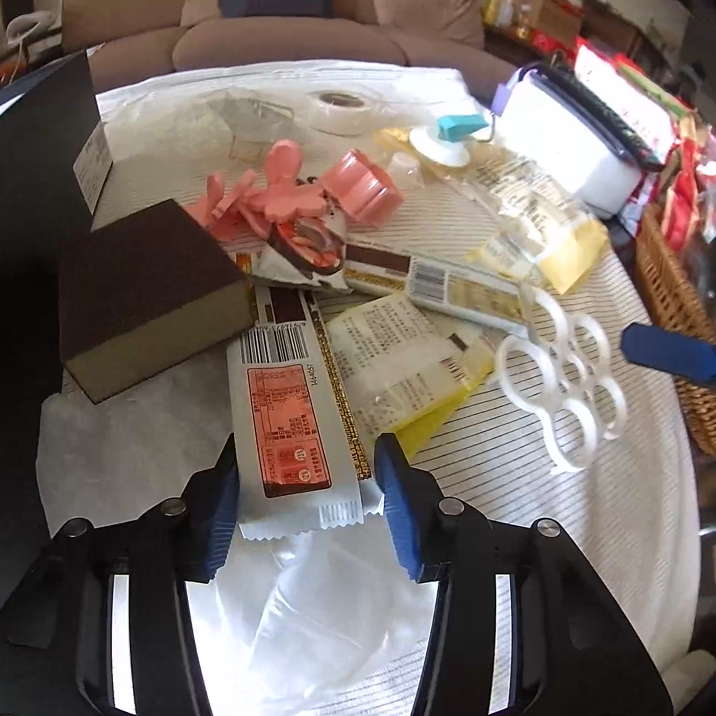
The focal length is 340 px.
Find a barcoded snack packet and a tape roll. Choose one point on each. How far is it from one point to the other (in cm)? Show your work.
Barcoded snack packet: at (302, 463), depth ≈ 10.1 cm
Tape roll: at (339, 113), depth ≈ 24.6 cm
Gap in the image plane ≈ 24.9 cm
Depth gap = 24.6 - 10.1 = 14.5 cm
Distance = √(gap in the image plane² + depth gap²) = √(24.9² + 14.5²) = 28.8 cm
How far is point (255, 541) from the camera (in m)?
0.099
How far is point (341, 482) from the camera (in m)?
0.099
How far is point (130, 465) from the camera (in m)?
0.098
